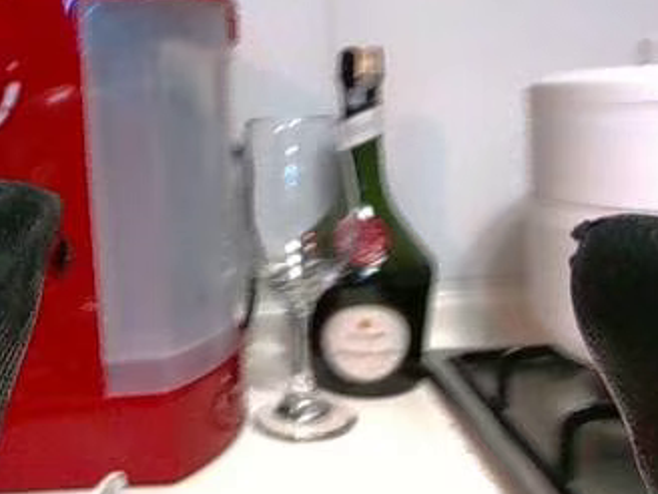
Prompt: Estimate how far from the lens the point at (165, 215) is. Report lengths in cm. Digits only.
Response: 43.4

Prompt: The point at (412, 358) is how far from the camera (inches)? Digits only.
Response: 22.4

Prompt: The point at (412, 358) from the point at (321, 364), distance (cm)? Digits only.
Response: 6.4

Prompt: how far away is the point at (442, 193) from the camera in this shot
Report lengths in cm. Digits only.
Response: 66.6

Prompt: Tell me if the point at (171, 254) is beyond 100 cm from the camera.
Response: No.

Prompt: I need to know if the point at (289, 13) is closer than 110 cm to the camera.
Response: Yes.

